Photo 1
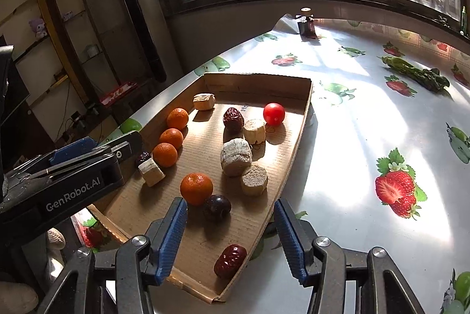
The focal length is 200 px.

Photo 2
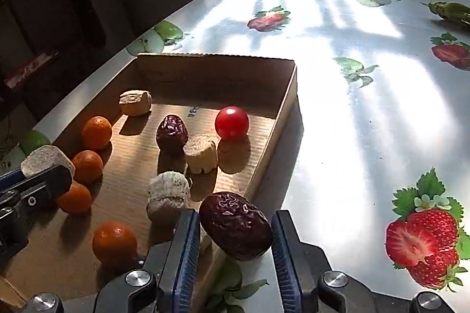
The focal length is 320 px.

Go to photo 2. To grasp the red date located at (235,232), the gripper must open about 2 centimeters.
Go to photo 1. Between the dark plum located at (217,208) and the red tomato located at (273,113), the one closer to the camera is the dark plum.
